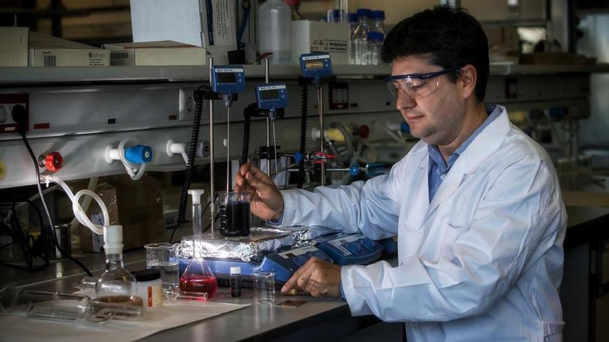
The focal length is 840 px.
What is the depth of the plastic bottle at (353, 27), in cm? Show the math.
Endpoints: (353, 12), (353, 63)
Real size ~ 19.3 cm
Size in pixels = 63 - 12 = 51 px
Distance = focal length * real size / size in pixels = 840 * 19.3 / 51 = 317.9 cm
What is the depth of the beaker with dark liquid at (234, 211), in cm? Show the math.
Endpoints: (233, 191), (233, 236)
Real size ~ 11.1 cm
Size in pixels = 236 - 191 = 45 px
Distance = focal length * real size / size in pixels = 840 * 11.1 / 45 = 207.2 cm
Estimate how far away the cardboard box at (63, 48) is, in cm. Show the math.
Endpoints: (28, 51), (109, 51)
Real size ~ 19.2 cm
Size in pixels = 109 - 28 = 81 px
Distance = focal length * real size / size in pixels = 840 * 19.2 / 81 = 199.1 cm
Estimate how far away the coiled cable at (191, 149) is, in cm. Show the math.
Endpoints: (199, 86), (182, 223)
Real size ~ 37.2 cm
Size in pixels = sqrt((199 - 182)**2 + (223 - 86)**2) = 138 px
Distance = focal length * real size / size in pixels = 840 * 37.2 / 138 = 226.4 cm
